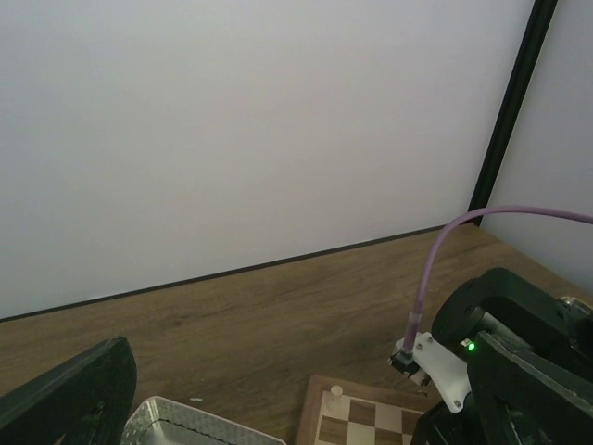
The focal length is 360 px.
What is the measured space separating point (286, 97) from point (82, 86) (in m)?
0.301

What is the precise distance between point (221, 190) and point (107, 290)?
10.63 inches

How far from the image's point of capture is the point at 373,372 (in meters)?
0.509

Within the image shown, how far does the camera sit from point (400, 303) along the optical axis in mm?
639

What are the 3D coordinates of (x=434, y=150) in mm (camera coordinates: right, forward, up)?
(299, 807, 167)

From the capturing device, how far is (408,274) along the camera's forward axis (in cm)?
71.3

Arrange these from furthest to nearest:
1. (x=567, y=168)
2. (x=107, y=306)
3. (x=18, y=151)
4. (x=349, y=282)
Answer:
1. (x=567, y=168)
2. (x=349, y=282)
3. (x=107, y=306)
4. (x=18, y=151)

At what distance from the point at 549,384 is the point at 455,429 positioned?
276 mm

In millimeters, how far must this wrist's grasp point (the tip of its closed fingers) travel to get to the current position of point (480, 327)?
192

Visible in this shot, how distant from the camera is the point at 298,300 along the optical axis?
2.072ft

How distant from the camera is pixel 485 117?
0.826m

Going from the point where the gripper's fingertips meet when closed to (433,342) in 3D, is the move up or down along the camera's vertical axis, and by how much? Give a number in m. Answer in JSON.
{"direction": "down", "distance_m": 0.072}

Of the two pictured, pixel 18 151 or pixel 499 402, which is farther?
pixel 18 151

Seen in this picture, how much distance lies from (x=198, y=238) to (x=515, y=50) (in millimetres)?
768

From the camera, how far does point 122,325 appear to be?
559 mm

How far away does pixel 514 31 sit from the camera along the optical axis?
2.440 ft

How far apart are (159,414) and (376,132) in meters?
0.596

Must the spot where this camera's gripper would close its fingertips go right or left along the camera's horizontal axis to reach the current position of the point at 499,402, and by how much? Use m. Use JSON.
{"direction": "right", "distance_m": 0.045}

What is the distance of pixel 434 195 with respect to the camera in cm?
87.6

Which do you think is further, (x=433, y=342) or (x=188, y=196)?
(x=188, y=196)

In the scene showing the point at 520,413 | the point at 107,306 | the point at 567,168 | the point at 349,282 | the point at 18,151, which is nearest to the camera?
the point at 520,413

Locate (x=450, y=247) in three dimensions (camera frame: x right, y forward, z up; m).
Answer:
(0.337, 0.811, -0.048)

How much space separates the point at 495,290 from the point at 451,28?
2.065ft

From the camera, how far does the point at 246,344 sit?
21.33 inches

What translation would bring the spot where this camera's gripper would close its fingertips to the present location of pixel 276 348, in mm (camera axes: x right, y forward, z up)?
(-36, 444, -147)

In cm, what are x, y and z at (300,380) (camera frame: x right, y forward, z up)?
(0.1, 49.1, -21.0)
